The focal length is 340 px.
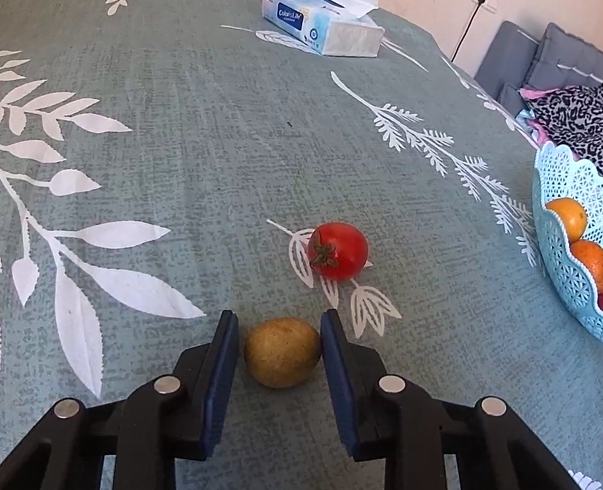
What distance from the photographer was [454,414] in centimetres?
7.1

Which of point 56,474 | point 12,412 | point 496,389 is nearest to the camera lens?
point 56,474

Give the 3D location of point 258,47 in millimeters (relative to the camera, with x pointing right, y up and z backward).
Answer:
(-38, 185, -281)

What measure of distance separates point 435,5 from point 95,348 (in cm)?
151.1

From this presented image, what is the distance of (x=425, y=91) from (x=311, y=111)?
0.610 ft

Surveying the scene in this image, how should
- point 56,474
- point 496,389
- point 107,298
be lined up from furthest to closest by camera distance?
point 496,389 → point 107,298 → point 56,474

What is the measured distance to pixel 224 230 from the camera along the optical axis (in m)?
0.156

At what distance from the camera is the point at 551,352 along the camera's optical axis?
0.169 meters

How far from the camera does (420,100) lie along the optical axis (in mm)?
321

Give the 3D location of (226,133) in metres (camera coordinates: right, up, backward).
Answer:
(-0.045, 0.068, -0.197)

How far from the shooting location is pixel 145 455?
5.2 cm

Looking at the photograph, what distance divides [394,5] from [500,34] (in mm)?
604

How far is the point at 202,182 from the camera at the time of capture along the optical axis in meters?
0.168

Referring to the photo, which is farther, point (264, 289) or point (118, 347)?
point (264, 289)

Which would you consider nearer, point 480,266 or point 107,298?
point 107,298

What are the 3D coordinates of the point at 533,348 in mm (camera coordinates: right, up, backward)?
(145, -65, -169)

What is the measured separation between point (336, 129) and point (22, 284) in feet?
0.706

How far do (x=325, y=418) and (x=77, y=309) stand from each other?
0.103 metres

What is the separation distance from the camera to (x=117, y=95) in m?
0.188

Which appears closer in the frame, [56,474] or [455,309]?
[56,474]

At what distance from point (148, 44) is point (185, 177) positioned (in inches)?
6.82

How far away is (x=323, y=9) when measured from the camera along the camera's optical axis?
292mm

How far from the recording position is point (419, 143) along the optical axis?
26.0 cm
